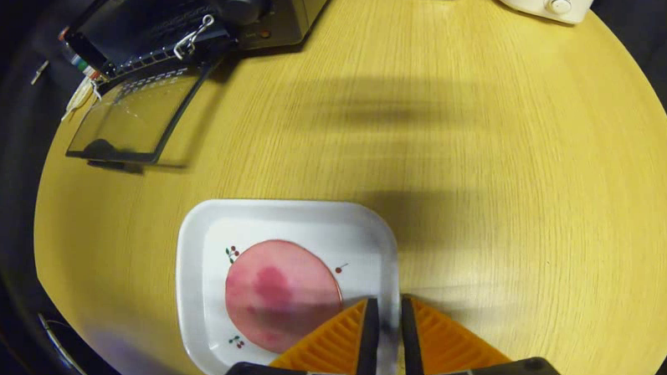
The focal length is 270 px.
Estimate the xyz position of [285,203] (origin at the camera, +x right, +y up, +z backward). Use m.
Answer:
(-0.031, -0.012, -0.169)

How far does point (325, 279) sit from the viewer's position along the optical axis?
0.156 meters

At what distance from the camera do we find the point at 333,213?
163mm

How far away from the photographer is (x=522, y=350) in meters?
0.114

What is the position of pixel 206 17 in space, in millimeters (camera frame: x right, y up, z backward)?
(-123, 162, -165)

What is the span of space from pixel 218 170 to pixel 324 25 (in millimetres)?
193

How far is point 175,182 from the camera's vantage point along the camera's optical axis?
0.691 ft

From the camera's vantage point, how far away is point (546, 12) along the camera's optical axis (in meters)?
0.170

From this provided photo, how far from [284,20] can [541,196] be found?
252 millimetres

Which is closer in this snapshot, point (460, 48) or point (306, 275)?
point (306, 275)

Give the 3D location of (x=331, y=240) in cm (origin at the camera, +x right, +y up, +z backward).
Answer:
(-0.2, -3.7, -16.3)

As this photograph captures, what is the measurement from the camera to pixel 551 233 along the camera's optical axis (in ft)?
0.437

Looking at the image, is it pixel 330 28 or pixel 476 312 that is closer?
pixel 476 312

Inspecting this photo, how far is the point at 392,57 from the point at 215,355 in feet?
1.032

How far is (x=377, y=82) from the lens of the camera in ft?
0.636

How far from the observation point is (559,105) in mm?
155

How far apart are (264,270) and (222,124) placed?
143 mm

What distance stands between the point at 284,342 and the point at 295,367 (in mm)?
80

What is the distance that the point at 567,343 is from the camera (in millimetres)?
103

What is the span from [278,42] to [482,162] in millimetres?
206

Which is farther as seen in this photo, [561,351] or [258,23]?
[258,23]
